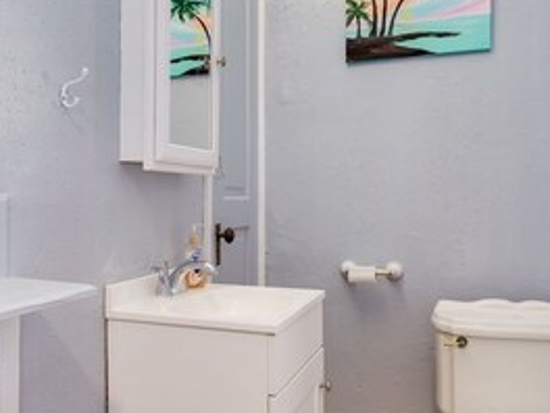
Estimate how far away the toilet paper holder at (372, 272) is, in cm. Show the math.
Edge pixels: (340, 272), (404, 272)
Actual span ~ 23.3 cm
Span in the image = 404 - 340 = 64 px
Focal length ~ 590 px
Depth = focal length * actual span / span in the image = 590 * 23.3 / 64 = 214.8 cm
